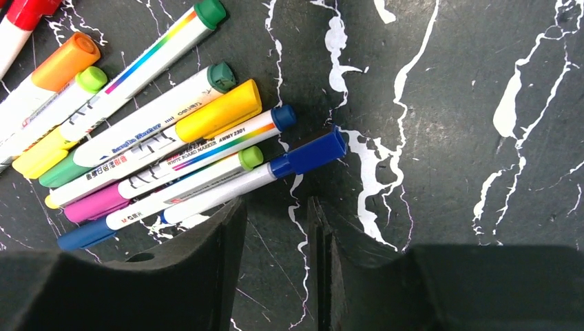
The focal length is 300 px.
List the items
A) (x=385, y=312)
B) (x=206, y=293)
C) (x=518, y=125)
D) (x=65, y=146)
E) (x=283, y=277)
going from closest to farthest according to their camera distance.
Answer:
(x=385, y=312) → (x=206, y=293) → (x=518, y=125) → (x=65, y=146) → (x=283, y=277)

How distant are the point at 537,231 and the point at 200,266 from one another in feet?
0.51

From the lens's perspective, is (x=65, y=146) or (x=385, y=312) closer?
(x=385, y=312)

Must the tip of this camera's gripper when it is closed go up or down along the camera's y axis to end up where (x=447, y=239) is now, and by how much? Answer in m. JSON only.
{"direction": "down", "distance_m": 0.019}

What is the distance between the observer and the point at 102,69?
0.14 m

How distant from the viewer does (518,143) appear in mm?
124

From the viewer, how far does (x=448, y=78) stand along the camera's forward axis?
11.7 centimetres

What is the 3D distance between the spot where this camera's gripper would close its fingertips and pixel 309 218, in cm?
2.0

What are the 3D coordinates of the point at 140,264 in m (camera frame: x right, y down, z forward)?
(-0.034, 0.021, 0.066)

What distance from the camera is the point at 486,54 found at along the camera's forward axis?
111 millimetres

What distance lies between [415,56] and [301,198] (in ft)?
0.27

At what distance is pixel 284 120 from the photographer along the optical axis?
0.12m

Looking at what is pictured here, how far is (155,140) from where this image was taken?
0.14m

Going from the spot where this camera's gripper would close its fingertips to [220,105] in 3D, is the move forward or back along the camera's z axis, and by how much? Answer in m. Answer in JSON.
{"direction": "back", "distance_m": 0.025}

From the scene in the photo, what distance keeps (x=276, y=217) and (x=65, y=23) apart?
0.13m

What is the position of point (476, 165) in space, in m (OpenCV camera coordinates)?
(0.082, -0.001, 0.131)

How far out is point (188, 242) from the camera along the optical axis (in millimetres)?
89

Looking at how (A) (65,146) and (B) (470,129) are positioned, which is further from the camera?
(A) (65,146)

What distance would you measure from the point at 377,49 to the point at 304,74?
30mm

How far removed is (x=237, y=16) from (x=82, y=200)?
0.426 feet

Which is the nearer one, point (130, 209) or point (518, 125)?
point (518, 125)

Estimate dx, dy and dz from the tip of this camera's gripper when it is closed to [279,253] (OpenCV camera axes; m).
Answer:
(0.001, 0.031, 0.021)

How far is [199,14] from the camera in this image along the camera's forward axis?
110mm

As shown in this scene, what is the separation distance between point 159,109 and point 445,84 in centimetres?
12.0

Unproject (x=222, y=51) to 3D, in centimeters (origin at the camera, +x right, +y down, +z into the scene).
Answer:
(-2.9, -4.9, 12.4)

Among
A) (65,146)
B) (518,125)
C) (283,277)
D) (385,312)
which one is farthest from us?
(283,277)

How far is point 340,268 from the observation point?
0.306 feet
